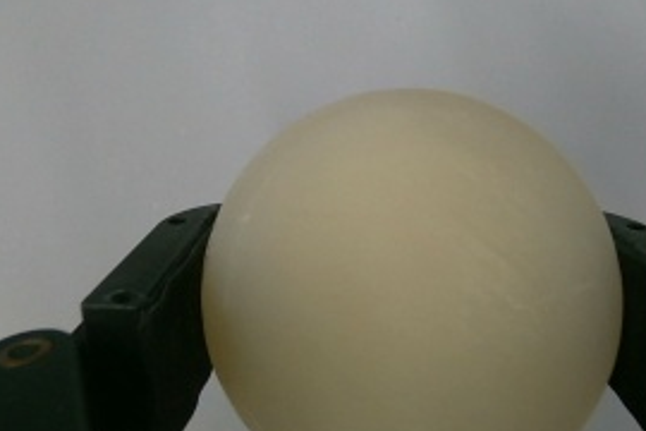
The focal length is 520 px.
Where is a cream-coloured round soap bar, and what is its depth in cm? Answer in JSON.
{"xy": [412, 283], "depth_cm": 7.0}
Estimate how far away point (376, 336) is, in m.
0.07
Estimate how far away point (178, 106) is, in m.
0.16
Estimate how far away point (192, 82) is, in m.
0.16
